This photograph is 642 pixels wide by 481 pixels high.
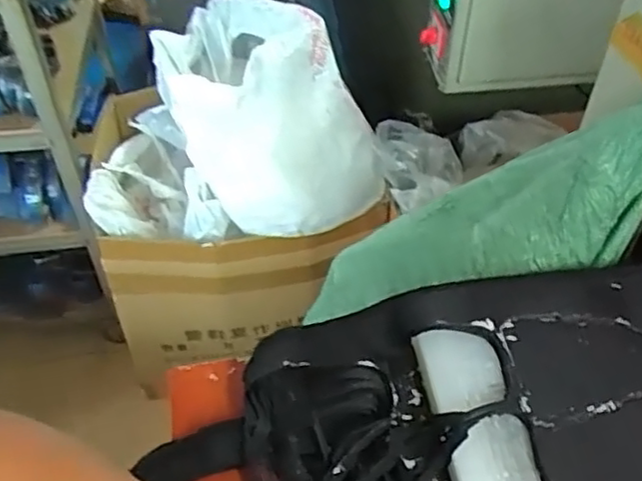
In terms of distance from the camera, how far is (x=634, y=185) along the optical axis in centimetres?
61.8

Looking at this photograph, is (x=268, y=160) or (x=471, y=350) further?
(x=268, y=160)

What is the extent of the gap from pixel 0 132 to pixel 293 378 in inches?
36.21

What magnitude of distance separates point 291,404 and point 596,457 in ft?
0.836

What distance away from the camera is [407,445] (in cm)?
56.1

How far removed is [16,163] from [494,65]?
0.983 m

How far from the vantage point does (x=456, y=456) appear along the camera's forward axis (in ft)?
1.726

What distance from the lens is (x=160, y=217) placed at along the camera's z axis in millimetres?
1344

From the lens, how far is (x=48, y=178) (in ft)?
4.722

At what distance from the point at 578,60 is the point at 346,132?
1.468ft

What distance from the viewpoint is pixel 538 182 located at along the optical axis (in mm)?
693

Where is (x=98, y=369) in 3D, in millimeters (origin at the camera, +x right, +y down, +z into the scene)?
(-574, 335, 1763)

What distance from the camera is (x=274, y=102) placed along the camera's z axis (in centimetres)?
118.0

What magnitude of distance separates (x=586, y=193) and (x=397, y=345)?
237mm

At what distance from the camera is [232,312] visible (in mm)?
1425

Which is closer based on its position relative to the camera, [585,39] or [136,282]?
[585,39]

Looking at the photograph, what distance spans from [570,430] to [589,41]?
810mm

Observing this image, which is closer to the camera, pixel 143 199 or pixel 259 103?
pixel 259 103

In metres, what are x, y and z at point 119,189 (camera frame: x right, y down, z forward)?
(-0.391, -0.100, 1.326)

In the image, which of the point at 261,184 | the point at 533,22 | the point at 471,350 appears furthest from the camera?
the point at 261,184

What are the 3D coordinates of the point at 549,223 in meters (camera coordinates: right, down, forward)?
(0.238, -0.018, 0.662)

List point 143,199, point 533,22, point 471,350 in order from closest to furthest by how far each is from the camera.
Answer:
point 471,350 < point 533,22 < point 143,199

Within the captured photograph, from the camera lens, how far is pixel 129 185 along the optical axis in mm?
1347
